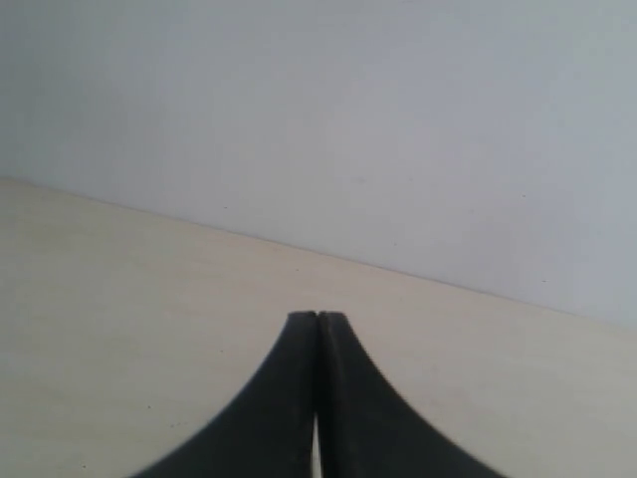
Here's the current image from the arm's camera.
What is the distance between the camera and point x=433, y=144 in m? 0.676 m
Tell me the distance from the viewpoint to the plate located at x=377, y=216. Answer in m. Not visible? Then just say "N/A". N/A
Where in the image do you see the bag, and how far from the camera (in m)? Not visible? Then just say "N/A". N/A
